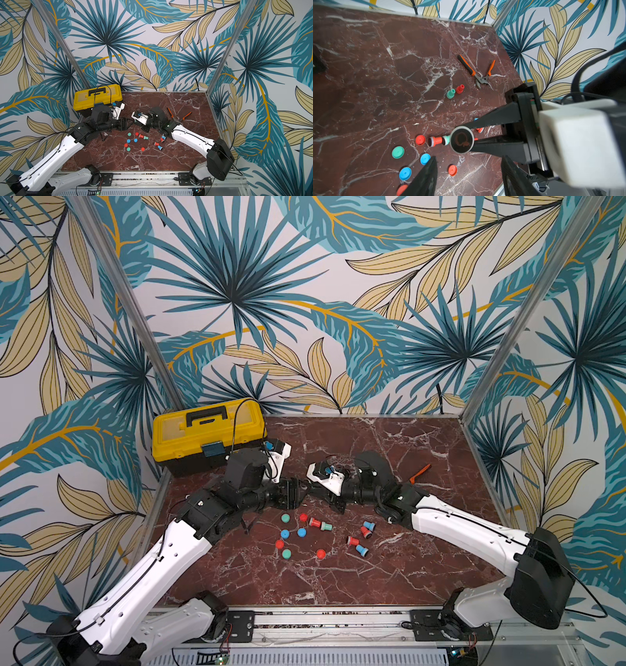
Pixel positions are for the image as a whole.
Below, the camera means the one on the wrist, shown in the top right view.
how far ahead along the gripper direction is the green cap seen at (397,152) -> 13.2 centimeters
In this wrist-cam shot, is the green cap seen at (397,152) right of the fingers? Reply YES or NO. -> NO
